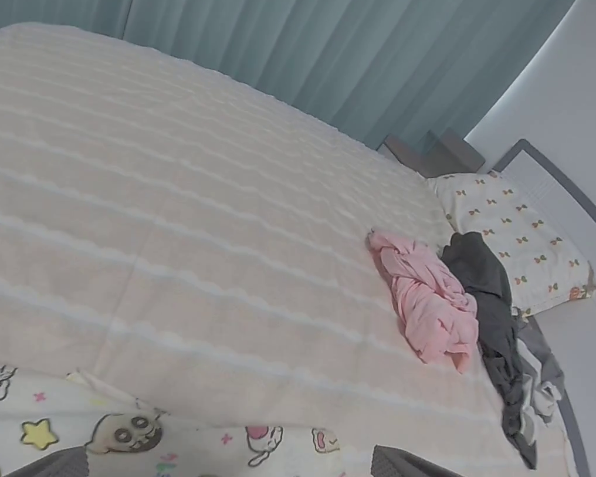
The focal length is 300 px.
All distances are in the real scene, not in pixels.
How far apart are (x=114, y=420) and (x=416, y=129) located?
1864 millimetres

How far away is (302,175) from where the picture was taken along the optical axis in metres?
0.669

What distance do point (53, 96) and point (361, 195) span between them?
2.308 ft

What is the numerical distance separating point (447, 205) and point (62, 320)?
1244 mm

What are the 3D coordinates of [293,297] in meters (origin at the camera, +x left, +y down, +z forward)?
(0.005, 0.073, 0.378)

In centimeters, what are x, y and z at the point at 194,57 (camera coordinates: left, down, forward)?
(38.5, -76.6, 114.8)

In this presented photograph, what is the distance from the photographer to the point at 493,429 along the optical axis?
438 mm

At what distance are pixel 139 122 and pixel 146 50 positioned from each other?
1.925 ft

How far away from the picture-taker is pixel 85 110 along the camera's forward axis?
44.7cm

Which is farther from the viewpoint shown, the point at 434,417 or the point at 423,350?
the point at 423,350

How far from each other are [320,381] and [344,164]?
2.288 feet

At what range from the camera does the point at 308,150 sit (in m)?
0.819

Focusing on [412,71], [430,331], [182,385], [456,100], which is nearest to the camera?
[182,385]

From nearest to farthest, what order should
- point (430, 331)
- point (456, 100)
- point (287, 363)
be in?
point (287, 363) < point (430, 331) < point (456, 100)

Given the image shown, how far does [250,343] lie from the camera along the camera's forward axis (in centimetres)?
29.2

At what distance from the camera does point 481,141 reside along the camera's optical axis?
1.549 meters

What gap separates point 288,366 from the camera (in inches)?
11.76

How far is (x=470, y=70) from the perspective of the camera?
1.420m

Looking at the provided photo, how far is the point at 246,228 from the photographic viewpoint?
0.428m

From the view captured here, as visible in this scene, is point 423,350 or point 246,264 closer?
point 246,264

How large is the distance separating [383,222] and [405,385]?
426mm

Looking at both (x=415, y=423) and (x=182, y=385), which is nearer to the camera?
(x=182, y=385)

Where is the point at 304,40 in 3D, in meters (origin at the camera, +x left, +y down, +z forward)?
(-0.058, -0.820, 1.200)
